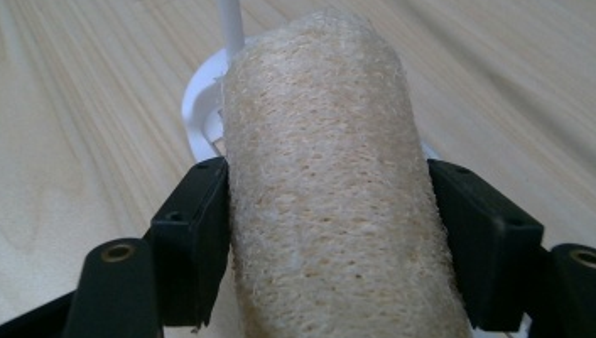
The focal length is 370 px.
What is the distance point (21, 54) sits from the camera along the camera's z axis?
156 mm

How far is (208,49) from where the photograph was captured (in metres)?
0.160

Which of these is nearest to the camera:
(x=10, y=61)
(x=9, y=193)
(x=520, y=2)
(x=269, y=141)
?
(x=269, y=141)

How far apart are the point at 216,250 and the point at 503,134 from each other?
0.402 feet

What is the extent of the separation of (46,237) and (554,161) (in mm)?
186

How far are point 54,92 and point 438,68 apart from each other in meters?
0.162

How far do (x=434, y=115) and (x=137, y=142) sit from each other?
11.7 cm

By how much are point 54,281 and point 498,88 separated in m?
0.181

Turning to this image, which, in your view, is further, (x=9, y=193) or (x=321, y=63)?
(x=9, y=193)

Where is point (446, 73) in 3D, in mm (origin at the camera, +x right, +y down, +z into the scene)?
(64, -41, 158)

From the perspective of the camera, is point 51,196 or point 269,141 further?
point 51,196

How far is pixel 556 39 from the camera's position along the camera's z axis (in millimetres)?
167

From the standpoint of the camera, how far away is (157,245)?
0.221 ft

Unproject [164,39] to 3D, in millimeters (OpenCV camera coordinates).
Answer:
(-60, -58, 162)

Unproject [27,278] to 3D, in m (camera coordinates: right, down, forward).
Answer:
(-0.087, 0.035, 0.117)

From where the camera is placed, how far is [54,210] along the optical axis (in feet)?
0.416

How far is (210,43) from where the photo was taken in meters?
0.161

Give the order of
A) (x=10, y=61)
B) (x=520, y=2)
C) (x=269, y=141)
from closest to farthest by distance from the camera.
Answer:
(x=269, y=141) → (x=10, y=61) → (x=520, y=2)

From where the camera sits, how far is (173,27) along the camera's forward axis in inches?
6.48

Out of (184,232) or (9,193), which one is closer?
(184,232)

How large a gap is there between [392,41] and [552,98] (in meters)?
0.071

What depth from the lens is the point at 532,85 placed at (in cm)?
15.6

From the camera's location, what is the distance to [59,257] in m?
0.120
